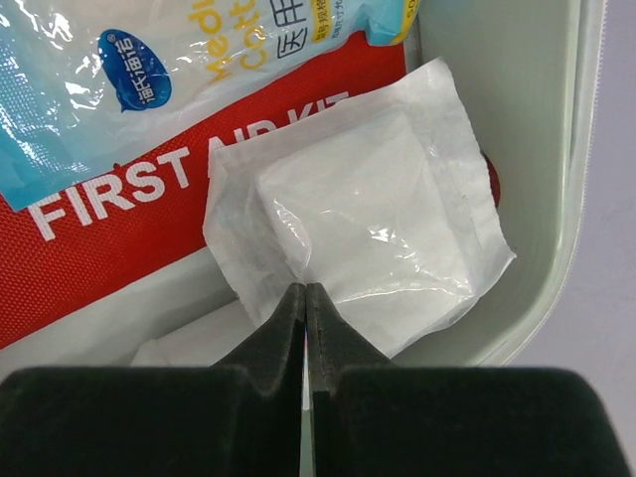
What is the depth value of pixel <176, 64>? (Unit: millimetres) 120 mm
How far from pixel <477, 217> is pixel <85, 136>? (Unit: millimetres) 134 mm
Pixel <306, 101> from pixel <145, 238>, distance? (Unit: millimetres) 75 mm
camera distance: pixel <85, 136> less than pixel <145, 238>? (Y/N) Y
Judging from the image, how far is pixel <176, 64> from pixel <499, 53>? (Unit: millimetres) 122 mm
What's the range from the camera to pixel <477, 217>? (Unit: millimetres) 163 mm
